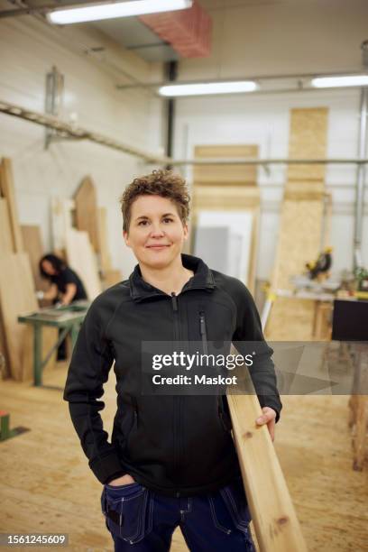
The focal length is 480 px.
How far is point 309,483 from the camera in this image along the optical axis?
9.32 ft

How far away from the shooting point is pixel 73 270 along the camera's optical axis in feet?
19.3

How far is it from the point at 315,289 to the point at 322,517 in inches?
154

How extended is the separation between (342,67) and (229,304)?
7.18 meters

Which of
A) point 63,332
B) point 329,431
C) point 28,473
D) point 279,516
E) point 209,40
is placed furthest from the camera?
point 209,40

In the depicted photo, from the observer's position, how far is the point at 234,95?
7.94 metres

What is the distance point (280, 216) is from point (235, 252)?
0.96 meters

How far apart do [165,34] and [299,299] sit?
4.22m

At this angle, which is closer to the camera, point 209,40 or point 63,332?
point 63,332

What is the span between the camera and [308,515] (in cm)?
251

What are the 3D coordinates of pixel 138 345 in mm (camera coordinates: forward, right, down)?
(1248, -118, 179)

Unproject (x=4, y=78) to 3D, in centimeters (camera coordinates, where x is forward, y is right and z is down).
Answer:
(511, -191, -210)

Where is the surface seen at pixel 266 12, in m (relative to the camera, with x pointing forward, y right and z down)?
(7.30, 1.26, -4.02)

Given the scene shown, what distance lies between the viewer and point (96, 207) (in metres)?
6.79

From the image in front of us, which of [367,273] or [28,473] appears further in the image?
[367,273]

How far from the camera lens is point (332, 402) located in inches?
168

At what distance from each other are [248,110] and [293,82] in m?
0.82

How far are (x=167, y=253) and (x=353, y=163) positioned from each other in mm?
6767

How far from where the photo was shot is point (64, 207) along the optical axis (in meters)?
6.05

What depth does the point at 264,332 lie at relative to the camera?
1.72 metres

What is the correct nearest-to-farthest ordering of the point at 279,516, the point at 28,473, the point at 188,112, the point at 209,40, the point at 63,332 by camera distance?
the point at 279,516 → the point at 28,473 → the point at 63,332 → the point at 209,40 → the point at 188,112

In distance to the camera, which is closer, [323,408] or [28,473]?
[28,473]

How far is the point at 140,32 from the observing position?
6512 mm
